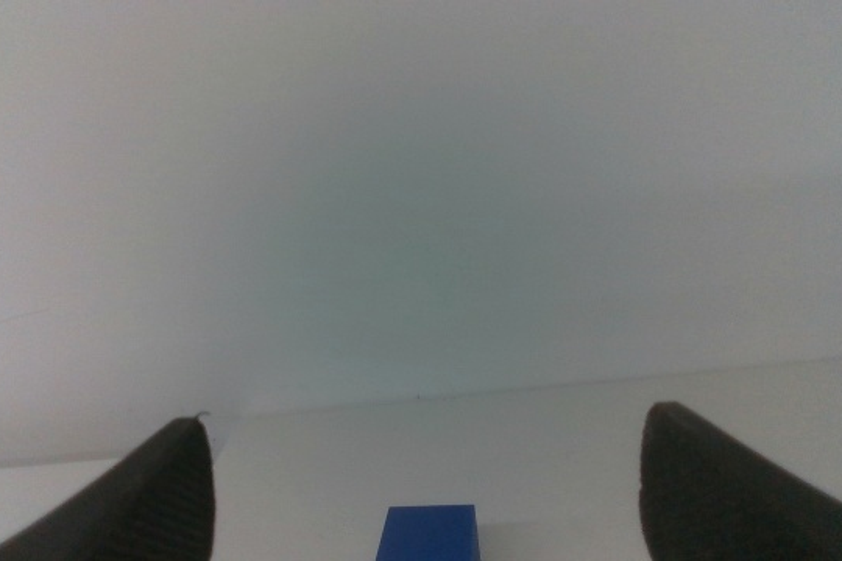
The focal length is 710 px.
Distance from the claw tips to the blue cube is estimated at 0.28 m.
